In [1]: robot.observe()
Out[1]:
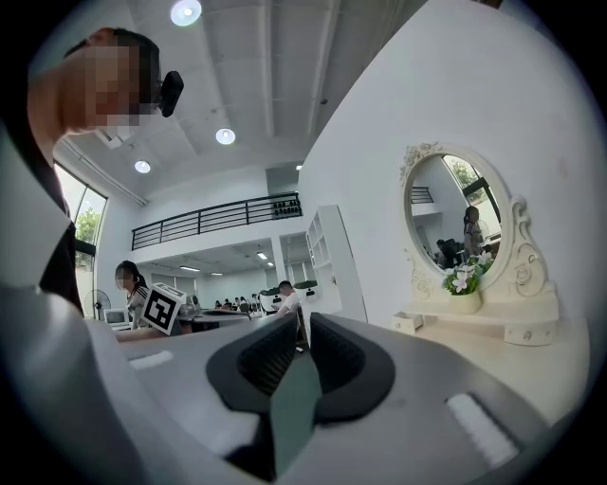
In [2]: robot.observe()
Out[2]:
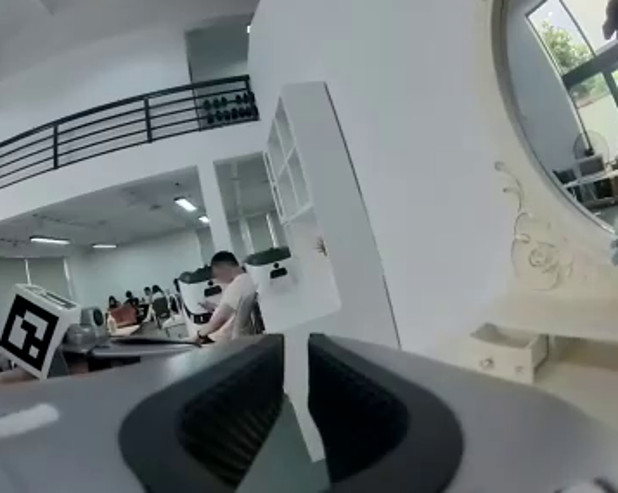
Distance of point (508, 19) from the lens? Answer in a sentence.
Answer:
It's about 0.34 meters away.
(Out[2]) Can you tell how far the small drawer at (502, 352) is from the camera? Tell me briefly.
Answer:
Maybe 0.43 meters.
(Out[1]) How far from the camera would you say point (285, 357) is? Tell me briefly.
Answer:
Close to 0.09 meters.
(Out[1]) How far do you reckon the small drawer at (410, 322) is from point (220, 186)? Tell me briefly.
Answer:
Close to 5.50 meters.
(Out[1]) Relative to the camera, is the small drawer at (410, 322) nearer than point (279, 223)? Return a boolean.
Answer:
True
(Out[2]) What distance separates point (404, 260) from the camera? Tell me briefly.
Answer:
Approximately 1.06 meters.
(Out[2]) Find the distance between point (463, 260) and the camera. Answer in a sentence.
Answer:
The camera is 0.73 meters from point (463, 260).
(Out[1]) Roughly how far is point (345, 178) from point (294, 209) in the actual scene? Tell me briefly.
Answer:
Roughly 2.97 meters in a straight line.
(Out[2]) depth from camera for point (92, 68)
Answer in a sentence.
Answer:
It's 2.89 meters away.
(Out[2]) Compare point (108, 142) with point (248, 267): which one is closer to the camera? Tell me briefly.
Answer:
Point (248, 267), by the look of it.
